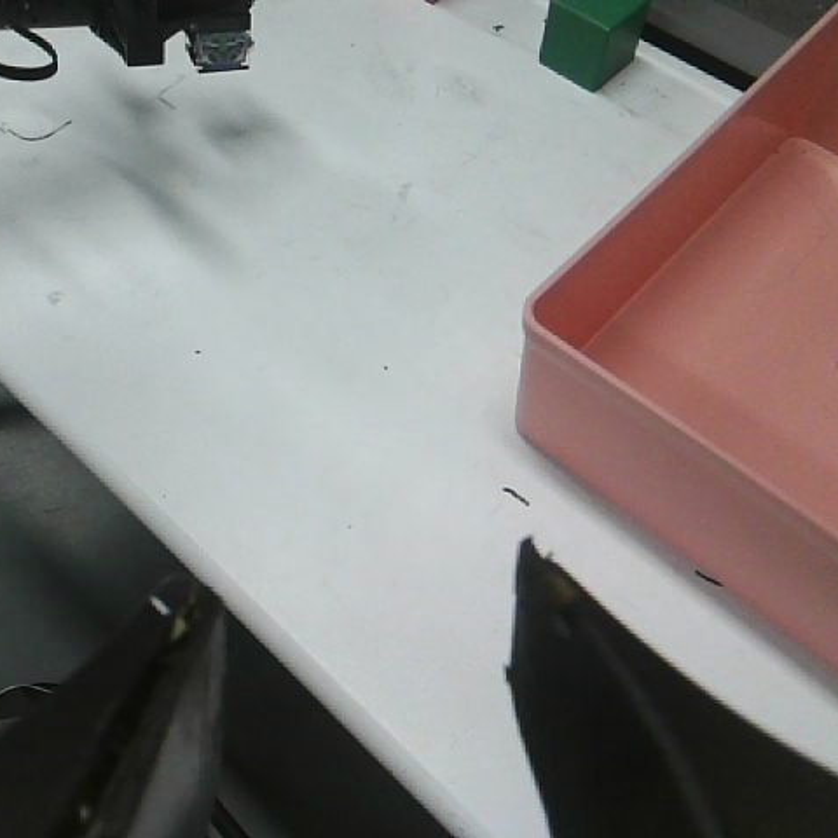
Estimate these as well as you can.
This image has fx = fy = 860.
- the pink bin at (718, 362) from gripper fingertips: 41.3 cm.
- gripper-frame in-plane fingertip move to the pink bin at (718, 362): 19.8 cm right / 7.6 cm down.
